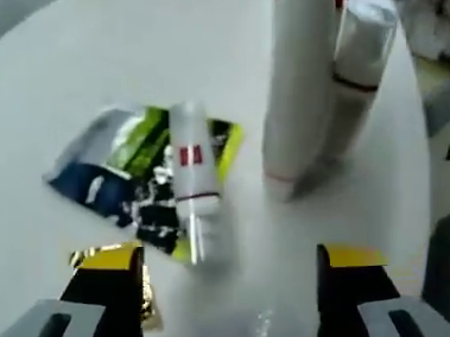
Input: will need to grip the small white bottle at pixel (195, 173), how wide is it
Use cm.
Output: Measured across, the small white bottle at pixel (195, 173) comes to 2.7 cm.
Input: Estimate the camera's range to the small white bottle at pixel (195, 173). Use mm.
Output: Measured from the camera, the small white bottle at pixel (195, 173) is 155 mm away.
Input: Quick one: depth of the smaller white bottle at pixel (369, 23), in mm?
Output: The camera sees the smaller white bottle at pixel (369, 23) at a depth of 99 mm.
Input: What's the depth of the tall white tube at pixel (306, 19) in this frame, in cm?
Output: Looking through the camera, the tall white tube at pixel (306, 19) is about 6.7 cm away.
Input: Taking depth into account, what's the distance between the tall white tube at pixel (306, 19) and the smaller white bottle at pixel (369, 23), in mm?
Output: distance from the tall white tube at pixel (306, 19) to the smaller white bottle at pixel (369, 23) is roughly 61 mm
